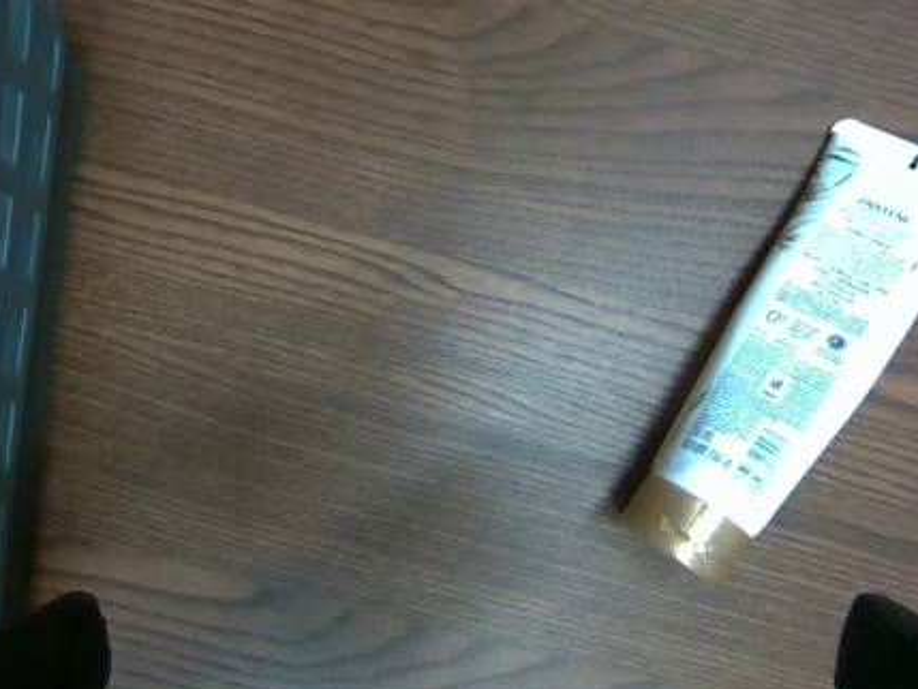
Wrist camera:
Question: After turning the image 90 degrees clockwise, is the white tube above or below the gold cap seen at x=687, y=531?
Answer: Below.

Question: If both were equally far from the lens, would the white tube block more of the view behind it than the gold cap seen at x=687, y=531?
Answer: Yes.

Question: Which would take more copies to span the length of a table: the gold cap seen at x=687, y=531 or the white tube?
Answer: The gold cap.

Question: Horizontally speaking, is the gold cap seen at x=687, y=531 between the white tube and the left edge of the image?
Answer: Yes.

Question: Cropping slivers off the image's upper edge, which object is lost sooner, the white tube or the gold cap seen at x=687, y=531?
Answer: The white tube.

